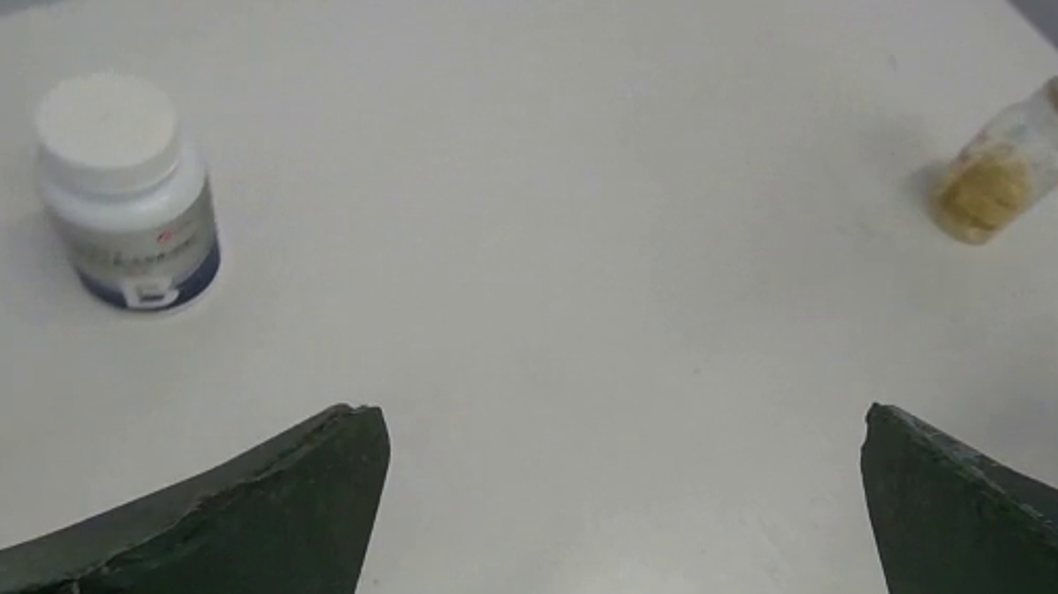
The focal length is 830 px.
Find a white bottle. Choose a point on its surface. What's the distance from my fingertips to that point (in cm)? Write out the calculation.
Where the fingertips would meet: at (618, 423), depth ≈ 14.9 cm
White bottle: at (124, 189), depth ≈ 25.6 cm
Ahead = object depth − fingertip depth = 25.6 − 14.9 = 10.7 cm
Right of the fingertips ≈ -15.5 cm
Down from the fingertips ≈ -6.0 cm
Straight-line distance = √(ahead² + right² + down²) = √(10.7² + (-15.5)² + (-6.0)²) = 19.8 cm
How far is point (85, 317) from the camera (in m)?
0.308
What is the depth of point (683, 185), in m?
0.433
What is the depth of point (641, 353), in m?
0.377
